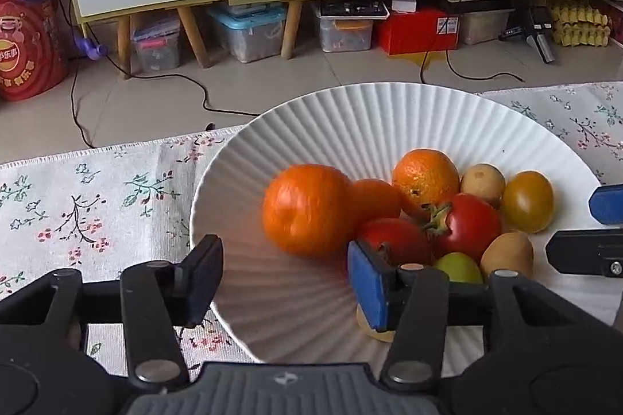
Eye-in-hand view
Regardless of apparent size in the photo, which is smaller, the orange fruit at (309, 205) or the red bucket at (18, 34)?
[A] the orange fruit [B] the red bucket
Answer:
A
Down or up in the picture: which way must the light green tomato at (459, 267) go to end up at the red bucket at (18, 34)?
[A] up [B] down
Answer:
A
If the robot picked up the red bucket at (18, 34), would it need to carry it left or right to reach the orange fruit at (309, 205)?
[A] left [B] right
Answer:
B
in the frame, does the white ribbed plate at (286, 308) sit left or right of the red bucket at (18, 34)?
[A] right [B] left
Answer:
A
